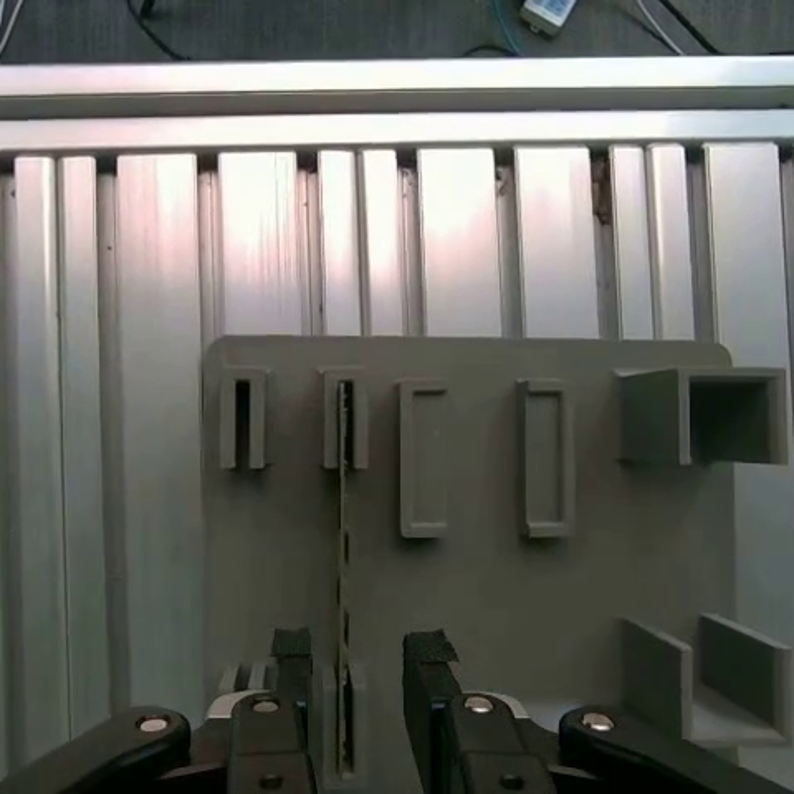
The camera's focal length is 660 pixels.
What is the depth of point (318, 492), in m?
0.248
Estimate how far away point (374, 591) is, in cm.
24.8
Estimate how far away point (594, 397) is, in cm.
25.3
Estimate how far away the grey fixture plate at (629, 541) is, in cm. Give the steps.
Real size ≈ 20.4 cm
Opposite edges: (207, 564), (733, 564)
Size in the image = 733 - 207 = 526 px
Distance from the camera = focal length × real size / size in the image = 660 × 20.4 / 526 = 25.6 cm
